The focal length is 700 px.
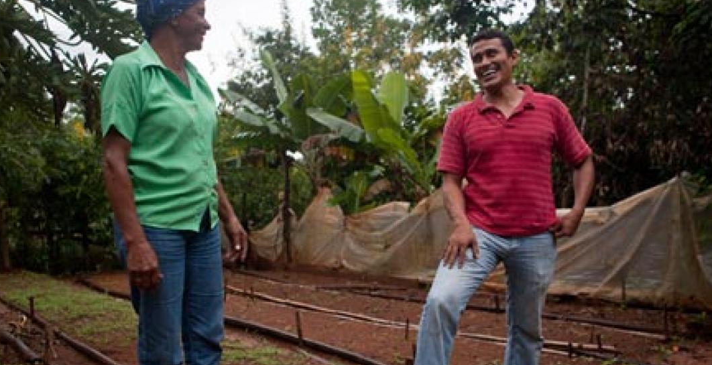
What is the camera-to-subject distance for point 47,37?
173 inches

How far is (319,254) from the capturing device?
43.5 ft

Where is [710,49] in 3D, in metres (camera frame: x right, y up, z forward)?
(4.02, 1.51, 7.92)

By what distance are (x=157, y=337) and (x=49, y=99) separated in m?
3.48

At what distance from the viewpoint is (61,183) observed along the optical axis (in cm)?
1292

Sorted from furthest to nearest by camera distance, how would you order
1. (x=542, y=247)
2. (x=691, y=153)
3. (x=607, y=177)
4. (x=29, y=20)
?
1. (x=607, y=177)
2. (x=691, y=153)
3. (x=29, y=20)
4. (x=542, y=247)

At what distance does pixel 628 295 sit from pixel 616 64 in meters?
3.39

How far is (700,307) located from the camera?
7.45 metres

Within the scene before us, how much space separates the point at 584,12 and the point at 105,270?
9.88 metres

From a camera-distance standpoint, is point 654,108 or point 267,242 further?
point 267,242

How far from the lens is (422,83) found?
2395 cm

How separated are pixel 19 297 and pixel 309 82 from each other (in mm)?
6121

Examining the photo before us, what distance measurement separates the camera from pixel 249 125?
12.4 meters

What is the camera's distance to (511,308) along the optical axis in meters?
2.85

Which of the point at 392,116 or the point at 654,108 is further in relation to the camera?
the point at 392,116

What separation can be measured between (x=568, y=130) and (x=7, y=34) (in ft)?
11.9

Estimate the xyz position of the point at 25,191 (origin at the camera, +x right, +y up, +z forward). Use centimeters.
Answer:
(-600, -16, 1259)

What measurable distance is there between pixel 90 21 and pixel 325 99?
25.8ft

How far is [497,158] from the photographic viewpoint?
9.18ft

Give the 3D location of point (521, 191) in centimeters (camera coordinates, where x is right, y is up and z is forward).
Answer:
(66, -3, 276)

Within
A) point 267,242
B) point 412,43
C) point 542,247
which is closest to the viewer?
point 542,247

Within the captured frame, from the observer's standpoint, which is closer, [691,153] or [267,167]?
[691,153]

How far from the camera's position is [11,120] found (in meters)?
6.30
